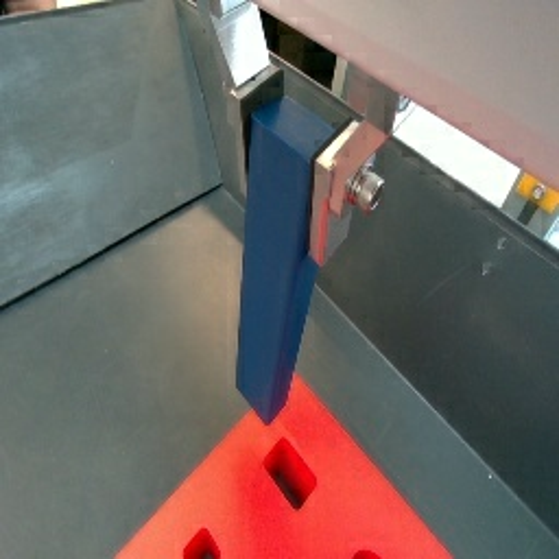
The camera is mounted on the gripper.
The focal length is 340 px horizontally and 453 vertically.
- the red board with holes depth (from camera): 26.5 cm
